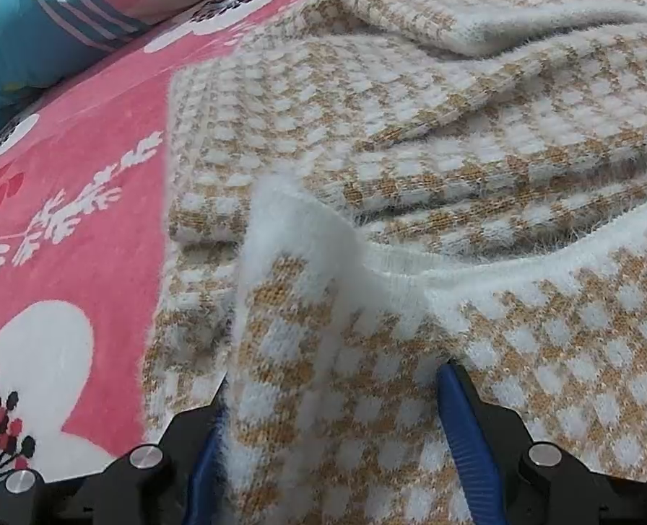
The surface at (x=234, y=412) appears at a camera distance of 3 in.
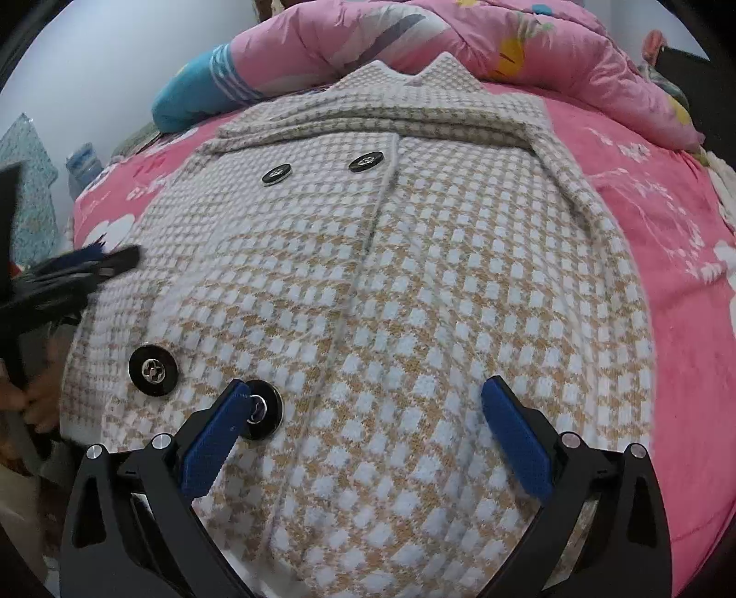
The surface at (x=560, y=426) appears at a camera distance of 4 in.
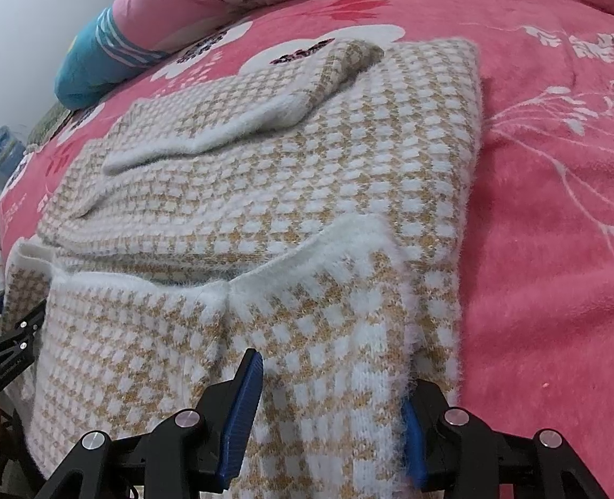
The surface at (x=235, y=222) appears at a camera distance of 6 in.
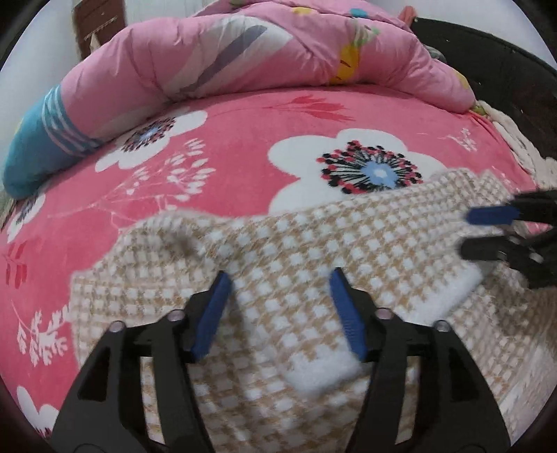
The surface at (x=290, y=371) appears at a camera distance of 3 in.
